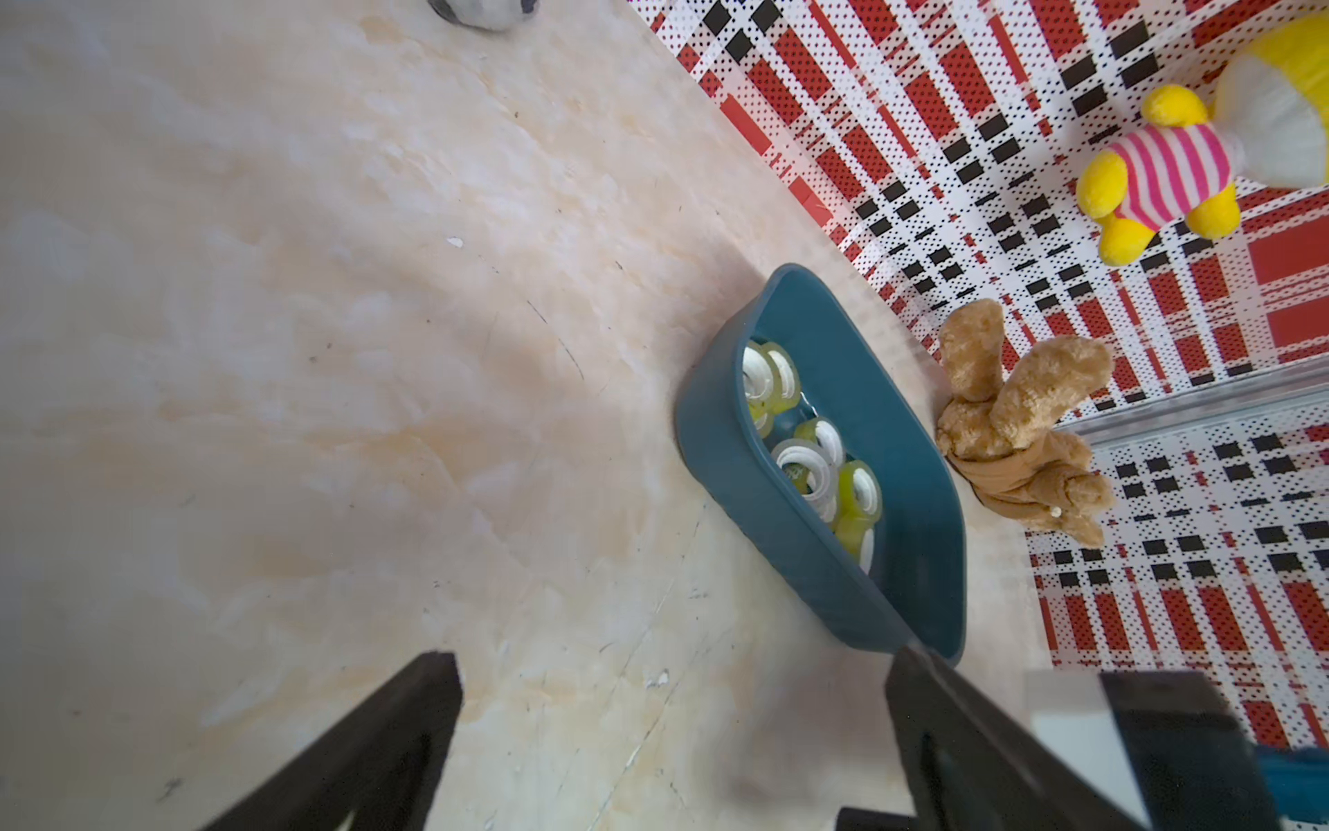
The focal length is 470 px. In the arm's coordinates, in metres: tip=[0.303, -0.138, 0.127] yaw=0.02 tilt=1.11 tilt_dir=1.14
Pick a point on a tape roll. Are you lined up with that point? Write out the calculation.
Tape roll: pixel (796, 454)
Spot straight below the gripper: (465, 669)
Offset right in the image ≈ 0.187 m
Offset up in the image ≈ 0.118 m
Image right, in the arm's axes = (cos(yaw), sin(yaw)) = (cos(0.02), sin(0.02)) = (1.000, 0.020)
Image up, in the arm's axes = (-sin(yaw), cos(yaw)) = (-0.020, 1.000)
Move = offset right × image right + offset up × image up = 0.187 × (1.000, 0.020) + 0.118 × (-0.020, 1.000) = (0.185, 0.122) m
New position = tip + move = (0.303, -0.138) + (0.185, 0.122) = (0.488, -0.016) m
Length of the move = √(0.185² + 0.122²) = 0.222 m
Lined up (within 0.02 m)? 0.222 ≥ 0.02, so no
